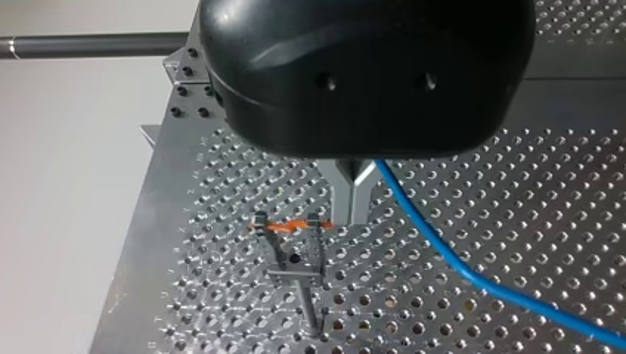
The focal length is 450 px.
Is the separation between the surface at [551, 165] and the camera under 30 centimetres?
No
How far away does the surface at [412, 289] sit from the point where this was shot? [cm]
About 35.5 centimetres
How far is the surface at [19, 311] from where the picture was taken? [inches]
About 15.6 inches
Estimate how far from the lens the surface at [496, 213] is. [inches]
About 15.1 inches
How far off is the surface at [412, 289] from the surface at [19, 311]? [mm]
About 341 millimetres
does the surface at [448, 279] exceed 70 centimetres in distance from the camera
No
